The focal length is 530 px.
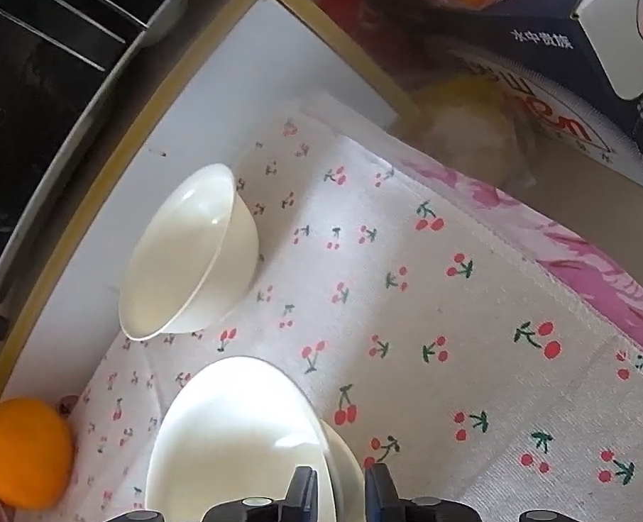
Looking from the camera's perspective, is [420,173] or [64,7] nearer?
[420,173]

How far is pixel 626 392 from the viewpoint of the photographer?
0.132 metres

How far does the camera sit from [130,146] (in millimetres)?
375

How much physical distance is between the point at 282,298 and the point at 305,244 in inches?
1.26

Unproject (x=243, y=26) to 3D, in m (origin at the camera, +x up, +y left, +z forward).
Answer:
(0.179, 0.059, 0.370)

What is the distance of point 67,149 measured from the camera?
1.051 feet

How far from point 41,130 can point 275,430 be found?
0.260m

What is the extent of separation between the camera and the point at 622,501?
0.118m

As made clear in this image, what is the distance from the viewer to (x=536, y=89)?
491 millimetres

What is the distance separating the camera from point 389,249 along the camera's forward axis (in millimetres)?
231

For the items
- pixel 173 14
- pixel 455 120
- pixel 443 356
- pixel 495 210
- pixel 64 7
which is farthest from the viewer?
pixel 455 120

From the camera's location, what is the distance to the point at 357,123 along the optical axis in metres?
0.314

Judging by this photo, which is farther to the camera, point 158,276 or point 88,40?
point 158,276

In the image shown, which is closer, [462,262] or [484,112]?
[462,262]

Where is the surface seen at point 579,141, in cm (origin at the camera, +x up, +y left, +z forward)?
(14.0, -27.6, 52.0)

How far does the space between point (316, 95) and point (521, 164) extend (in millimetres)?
311

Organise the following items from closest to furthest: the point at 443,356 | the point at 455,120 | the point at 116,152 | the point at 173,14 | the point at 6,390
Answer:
1. the point at 443,356
2. the point at 173,14
3. the point at 116,152
4. the point at 6,390
5. the point at 455,120

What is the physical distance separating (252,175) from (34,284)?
0.668ft

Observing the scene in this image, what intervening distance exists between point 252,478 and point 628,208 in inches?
19.14

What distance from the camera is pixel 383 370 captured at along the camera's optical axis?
8.07 inches

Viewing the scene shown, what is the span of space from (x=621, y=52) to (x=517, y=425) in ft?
1.187

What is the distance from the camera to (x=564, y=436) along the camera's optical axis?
0.139 m

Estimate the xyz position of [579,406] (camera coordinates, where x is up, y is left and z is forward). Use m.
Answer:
(-0.041, -0.077, 0.141)
